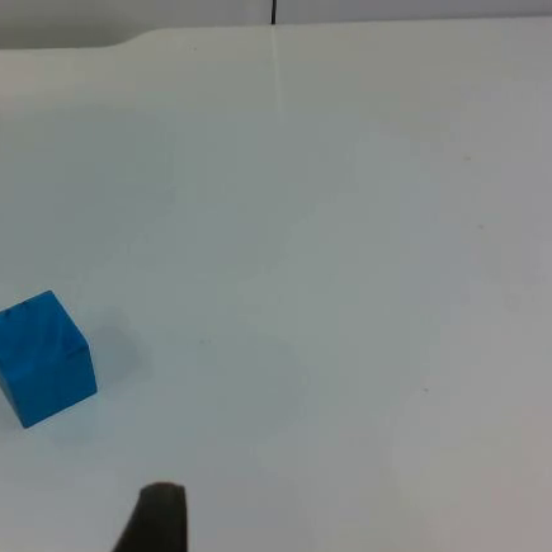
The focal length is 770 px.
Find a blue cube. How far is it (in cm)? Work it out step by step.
Location: (37, 349)
Opposite edges: (14, 306), (64, 407)
Apparent size = √((64 - 14)² + (407 - 306)²) = 113 px
Real size ≈ 6.6 cm
Depth = focal length · real size / apparent size = 770 · 6.6 / 113 = 45.0 cm
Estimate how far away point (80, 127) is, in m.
0.634
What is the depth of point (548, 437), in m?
0.437
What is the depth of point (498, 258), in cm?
52.5
